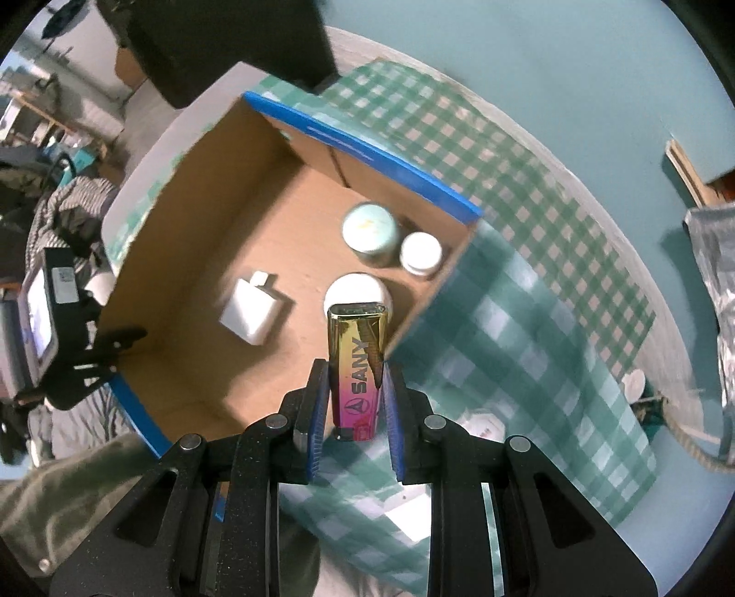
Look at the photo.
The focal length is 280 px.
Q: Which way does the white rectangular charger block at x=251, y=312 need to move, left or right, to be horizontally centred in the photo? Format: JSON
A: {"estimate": "right"}
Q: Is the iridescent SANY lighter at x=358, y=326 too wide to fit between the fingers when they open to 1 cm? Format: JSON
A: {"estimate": true}
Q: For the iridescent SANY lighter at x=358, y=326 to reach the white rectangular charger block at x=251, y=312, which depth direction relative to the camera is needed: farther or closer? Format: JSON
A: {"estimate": "farther"}
